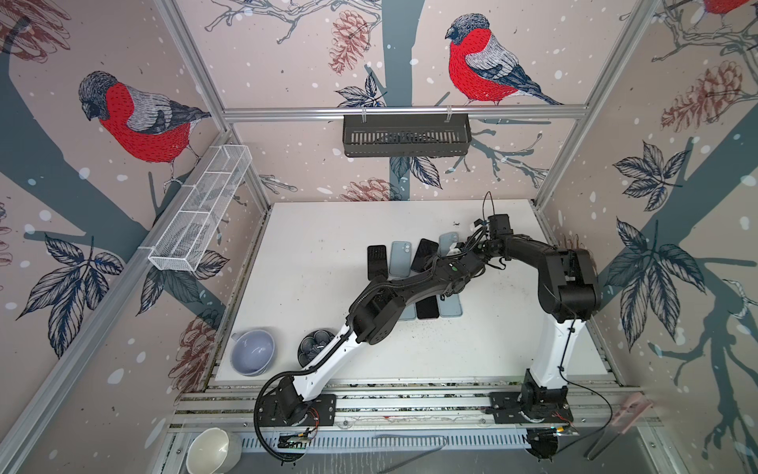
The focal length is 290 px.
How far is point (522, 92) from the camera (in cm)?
94.8
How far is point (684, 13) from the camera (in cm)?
65.5
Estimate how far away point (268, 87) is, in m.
0.921
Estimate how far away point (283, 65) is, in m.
0.879
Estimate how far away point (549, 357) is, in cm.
60.9
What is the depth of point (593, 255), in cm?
95.4
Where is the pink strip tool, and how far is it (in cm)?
(636, 405), 75.1 cm
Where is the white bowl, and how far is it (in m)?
(214, 450), 0.685 m
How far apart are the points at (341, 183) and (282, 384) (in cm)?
79.1
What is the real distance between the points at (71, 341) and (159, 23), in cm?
76.0
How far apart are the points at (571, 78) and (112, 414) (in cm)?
146.7
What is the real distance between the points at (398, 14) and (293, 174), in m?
0.687
